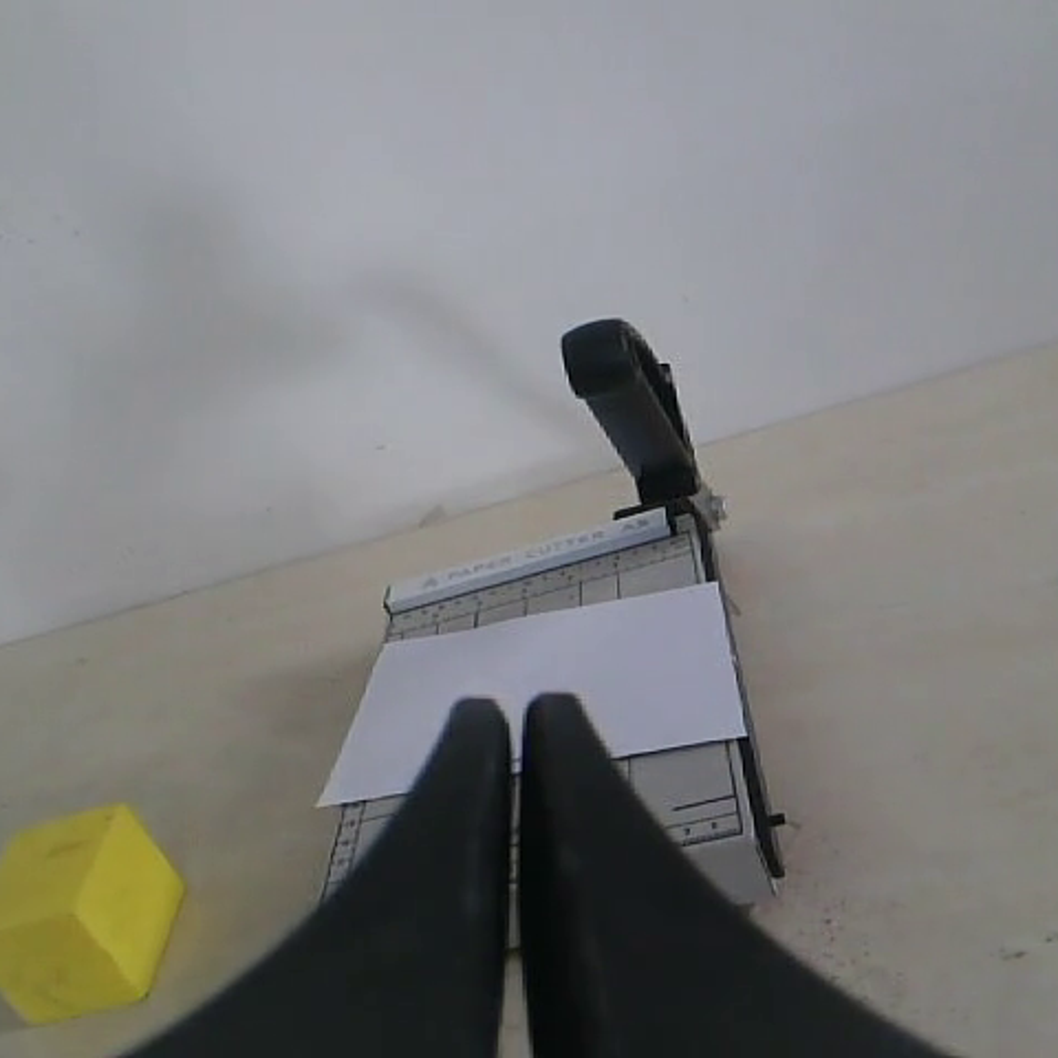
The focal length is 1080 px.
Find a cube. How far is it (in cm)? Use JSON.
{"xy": [65, 931], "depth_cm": 45.4}
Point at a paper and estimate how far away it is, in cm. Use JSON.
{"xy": [646, 662], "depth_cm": 48.5}
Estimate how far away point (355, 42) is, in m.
0.599
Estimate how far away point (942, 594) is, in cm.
51.4
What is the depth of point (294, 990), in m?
0.066
